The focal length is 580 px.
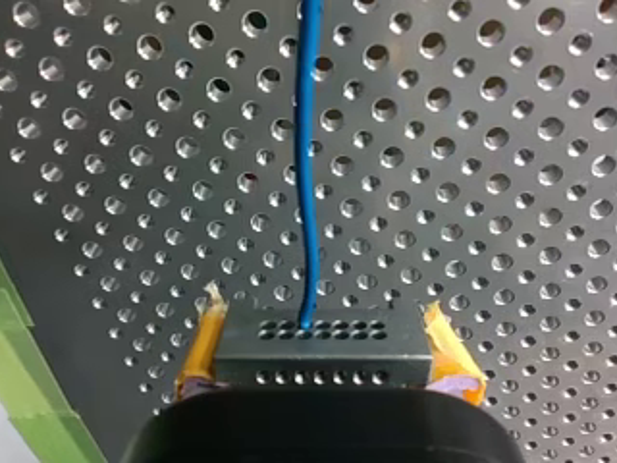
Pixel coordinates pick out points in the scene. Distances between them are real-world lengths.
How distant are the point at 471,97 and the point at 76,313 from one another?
0.210 meters

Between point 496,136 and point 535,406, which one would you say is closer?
point 496,136

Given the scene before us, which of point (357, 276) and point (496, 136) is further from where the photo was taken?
point (357, 276)

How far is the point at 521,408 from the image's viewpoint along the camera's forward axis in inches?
12.18

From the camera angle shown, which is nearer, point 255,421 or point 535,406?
point 255,421

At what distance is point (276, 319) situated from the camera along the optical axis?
0.399 ft

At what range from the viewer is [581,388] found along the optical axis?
0.298 meters

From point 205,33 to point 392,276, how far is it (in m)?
0.131

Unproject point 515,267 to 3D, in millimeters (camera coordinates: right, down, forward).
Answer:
(93, 16, 260)

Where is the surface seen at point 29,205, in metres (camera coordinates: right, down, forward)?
(-0.122, -0.011, 0.256)

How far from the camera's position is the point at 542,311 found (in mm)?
272

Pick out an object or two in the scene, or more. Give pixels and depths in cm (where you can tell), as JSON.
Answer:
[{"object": "blue cable", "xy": [309, 174]}, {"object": "black connector", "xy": [324, 350], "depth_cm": 11.1}]

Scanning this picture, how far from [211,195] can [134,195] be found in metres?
0.033

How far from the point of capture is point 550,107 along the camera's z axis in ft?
0.719

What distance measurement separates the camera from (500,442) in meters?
0.077

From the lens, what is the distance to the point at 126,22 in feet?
0.692

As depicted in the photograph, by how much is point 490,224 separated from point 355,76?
8.9 centimetres

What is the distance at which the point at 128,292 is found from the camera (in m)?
0.279
